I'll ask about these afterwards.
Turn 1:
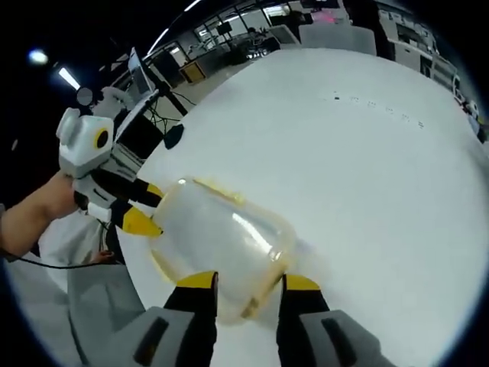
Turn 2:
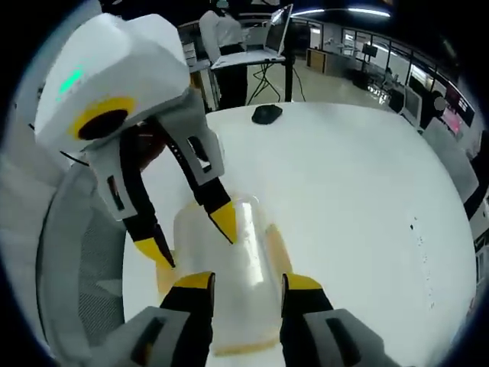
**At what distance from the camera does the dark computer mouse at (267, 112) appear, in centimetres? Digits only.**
38.7

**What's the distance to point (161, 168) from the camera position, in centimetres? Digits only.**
34.9

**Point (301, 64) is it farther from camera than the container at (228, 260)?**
Yes

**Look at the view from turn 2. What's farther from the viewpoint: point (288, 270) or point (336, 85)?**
point (336, 85)

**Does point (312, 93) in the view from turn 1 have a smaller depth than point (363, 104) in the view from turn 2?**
Yes

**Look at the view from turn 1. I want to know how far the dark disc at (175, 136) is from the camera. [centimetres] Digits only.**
43.2

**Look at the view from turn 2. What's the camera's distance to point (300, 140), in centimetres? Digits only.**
35.3

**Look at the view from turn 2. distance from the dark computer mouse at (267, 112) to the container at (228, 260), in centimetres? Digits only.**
36.5

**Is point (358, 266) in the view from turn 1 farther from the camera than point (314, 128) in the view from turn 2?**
No

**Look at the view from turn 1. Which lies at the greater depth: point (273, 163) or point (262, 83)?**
point (262, 83)

